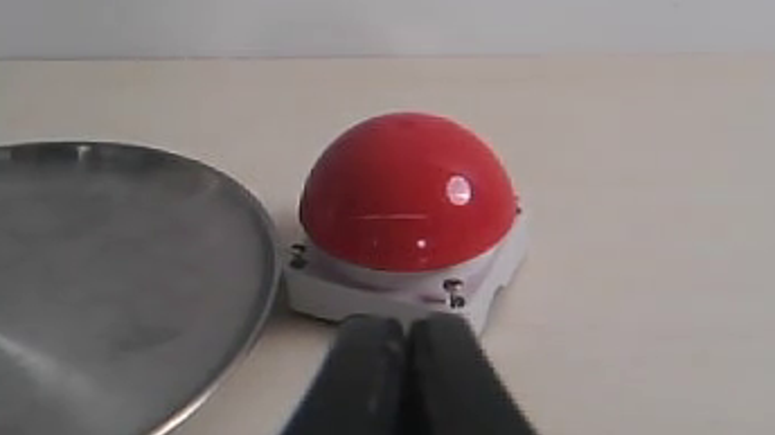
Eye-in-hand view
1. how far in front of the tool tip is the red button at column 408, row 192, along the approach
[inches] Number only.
12
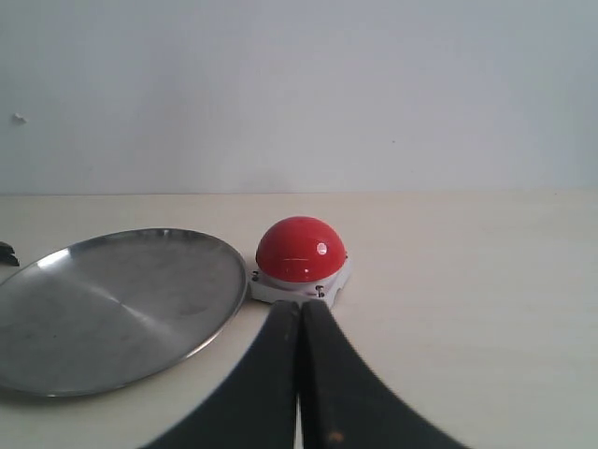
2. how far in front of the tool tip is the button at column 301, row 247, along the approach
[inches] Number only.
12
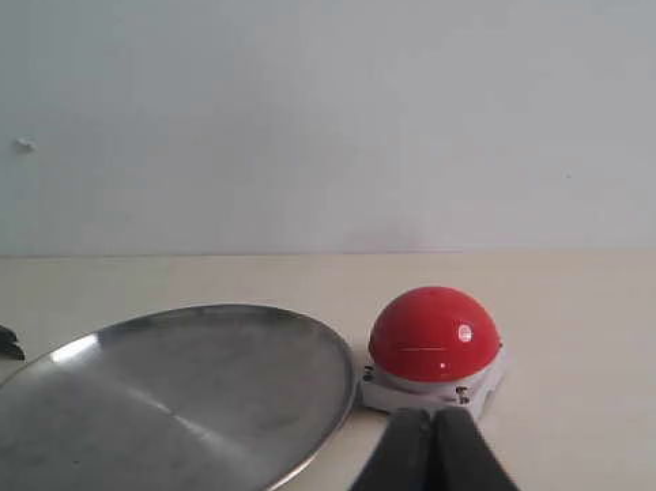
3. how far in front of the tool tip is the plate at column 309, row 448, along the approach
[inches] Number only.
10
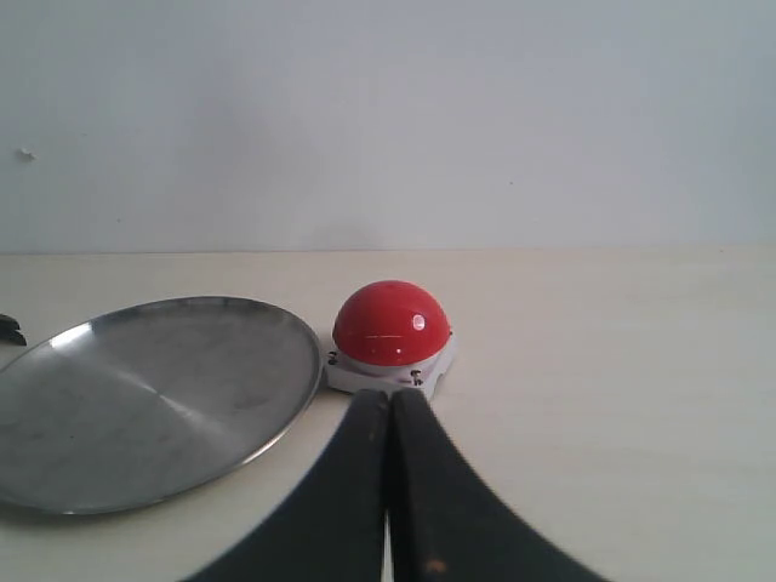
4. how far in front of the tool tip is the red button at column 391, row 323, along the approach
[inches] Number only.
12
